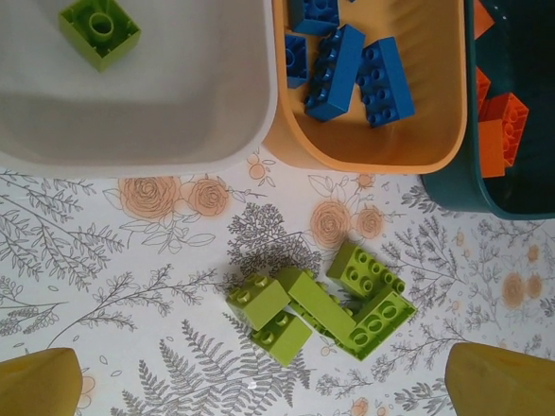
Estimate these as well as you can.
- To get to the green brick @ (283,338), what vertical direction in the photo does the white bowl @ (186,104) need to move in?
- Down
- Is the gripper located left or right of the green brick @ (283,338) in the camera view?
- Left
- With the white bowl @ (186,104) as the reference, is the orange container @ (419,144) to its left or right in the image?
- Right
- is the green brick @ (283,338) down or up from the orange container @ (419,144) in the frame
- Down
